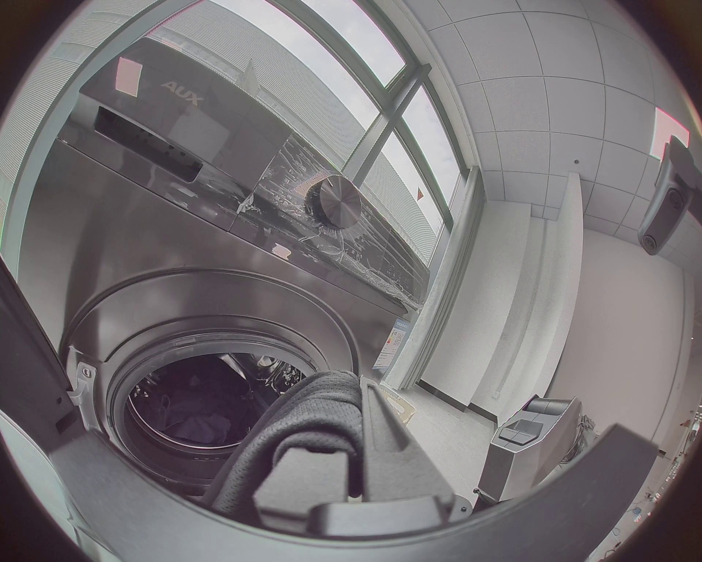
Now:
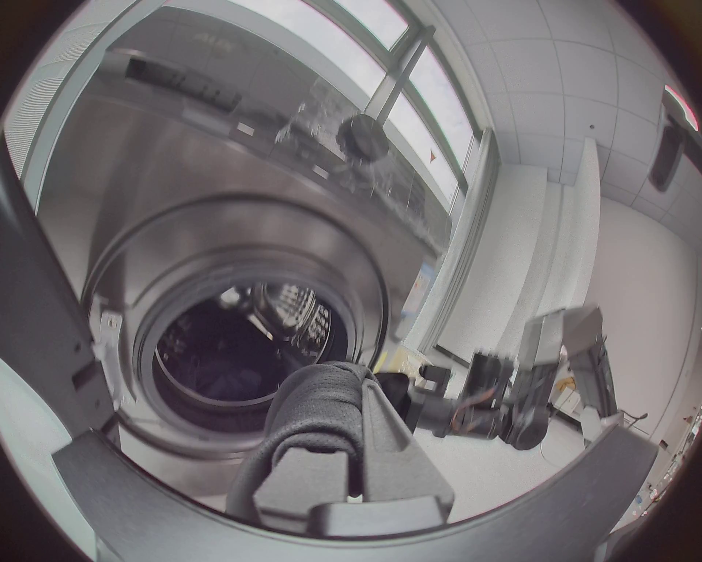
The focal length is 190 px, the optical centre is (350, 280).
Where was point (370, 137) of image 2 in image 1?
[338, 204]
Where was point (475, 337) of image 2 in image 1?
[458, 372]
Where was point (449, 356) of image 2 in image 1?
[432, 392]
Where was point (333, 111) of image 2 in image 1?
[302, 174]
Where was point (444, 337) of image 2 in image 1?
[427, 372]
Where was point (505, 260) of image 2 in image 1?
[488, 295]
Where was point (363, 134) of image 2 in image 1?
[331, 201]
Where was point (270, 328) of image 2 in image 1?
[243, 368]
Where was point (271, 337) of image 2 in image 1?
[244, 376]
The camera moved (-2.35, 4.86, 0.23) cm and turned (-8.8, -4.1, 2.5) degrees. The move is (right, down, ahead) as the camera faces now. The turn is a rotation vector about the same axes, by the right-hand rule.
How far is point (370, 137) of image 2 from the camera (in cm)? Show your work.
Match in image 1: (338, 204)
Lens distortion: too large to triangulate
Depth ≈ 18.1 cm
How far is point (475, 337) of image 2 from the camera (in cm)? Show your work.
Match in image 1: (458, 372)
Lens distortion: too large to triangulate
Depth ≈ 195.2 cm
